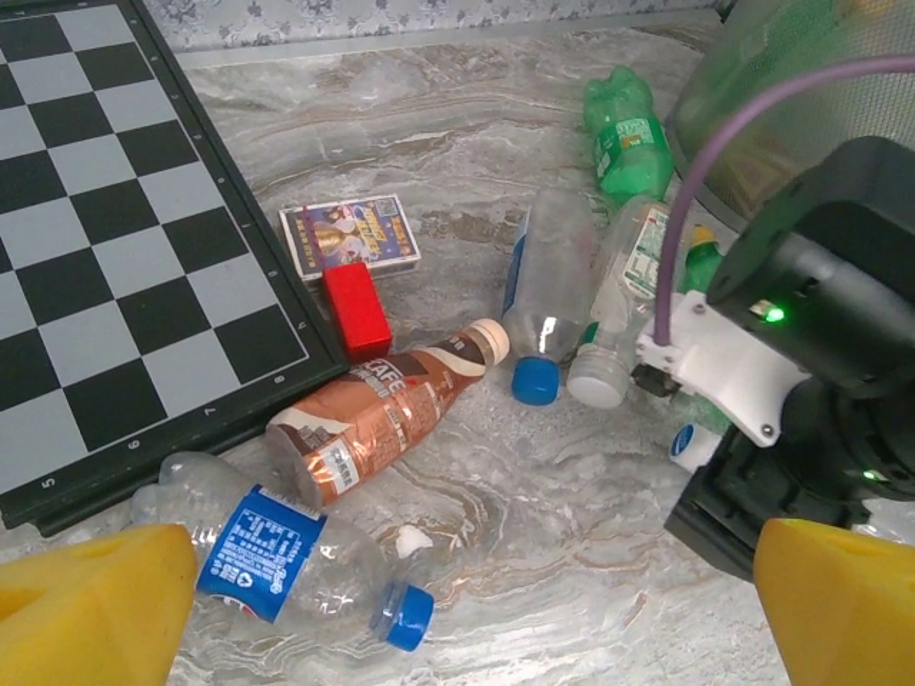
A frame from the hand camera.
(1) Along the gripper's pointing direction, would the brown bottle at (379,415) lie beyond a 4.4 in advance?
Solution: Yep
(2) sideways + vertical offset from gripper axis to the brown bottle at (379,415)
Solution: 50 mm to the left, 95 mm down
